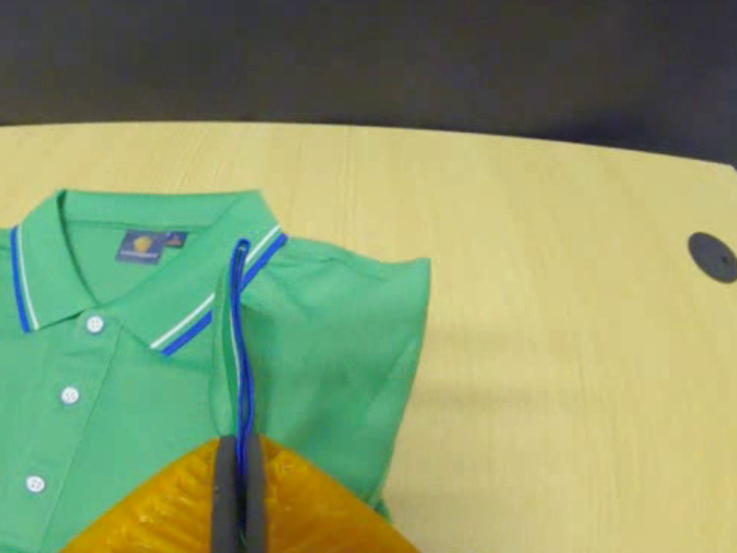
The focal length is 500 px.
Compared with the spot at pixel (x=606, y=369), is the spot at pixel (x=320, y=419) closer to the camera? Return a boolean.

True

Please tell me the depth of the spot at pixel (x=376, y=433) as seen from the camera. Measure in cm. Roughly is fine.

21 centimeters.

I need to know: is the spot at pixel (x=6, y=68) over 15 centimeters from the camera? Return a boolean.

True

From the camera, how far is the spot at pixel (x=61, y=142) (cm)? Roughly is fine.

34 centimeters.

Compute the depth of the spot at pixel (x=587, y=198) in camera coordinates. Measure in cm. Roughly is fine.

35 centimeters.

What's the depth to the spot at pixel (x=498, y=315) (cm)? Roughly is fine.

26 centimeters.

